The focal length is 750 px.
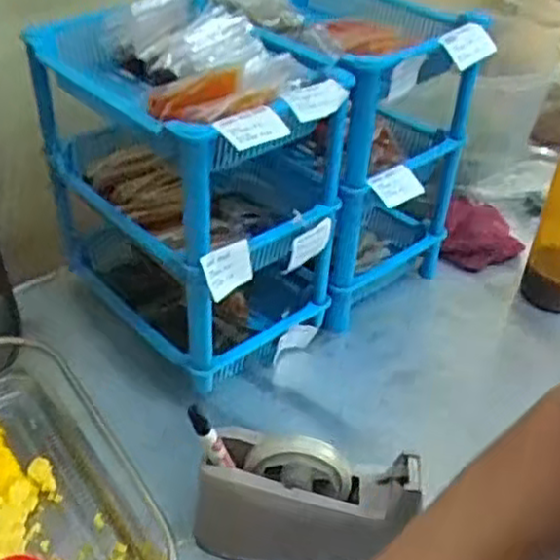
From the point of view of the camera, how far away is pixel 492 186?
3.405 feet

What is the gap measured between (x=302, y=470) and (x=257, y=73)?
0.398 m

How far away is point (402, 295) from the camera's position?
92.7 centimetres

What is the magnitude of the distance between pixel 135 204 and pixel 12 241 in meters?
0.217

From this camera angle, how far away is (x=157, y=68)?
0.770m

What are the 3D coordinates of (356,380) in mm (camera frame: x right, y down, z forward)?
(88, 115, 862)

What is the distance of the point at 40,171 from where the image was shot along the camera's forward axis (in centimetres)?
93.3

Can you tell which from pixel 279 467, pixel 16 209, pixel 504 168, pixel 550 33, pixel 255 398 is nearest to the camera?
pixel 279 467

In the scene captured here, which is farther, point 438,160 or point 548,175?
point 548,175

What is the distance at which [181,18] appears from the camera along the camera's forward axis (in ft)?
2.513

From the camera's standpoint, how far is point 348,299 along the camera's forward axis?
35.03 inches

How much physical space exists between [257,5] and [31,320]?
0.481 meters

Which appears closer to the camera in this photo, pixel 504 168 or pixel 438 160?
pixel 438 160

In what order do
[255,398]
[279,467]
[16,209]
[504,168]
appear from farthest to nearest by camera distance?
[504,168], [16,209], [255,398], [279,467]

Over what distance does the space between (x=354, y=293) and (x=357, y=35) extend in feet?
0.998

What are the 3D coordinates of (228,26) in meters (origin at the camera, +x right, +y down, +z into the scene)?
(-0.051, -0.250, 0.745)

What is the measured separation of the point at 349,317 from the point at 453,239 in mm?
265

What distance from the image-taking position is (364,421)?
0.848 meters

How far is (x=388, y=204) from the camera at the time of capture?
0.839 metres

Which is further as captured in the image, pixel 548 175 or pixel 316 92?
pixel 548 175

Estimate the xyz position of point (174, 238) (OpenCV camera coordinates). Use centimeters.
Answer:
(-10.8, -4.3, 76.7)

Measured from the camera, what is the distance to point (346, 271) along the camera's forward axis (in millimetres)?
883

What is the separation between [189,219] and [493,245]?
0.539 metres
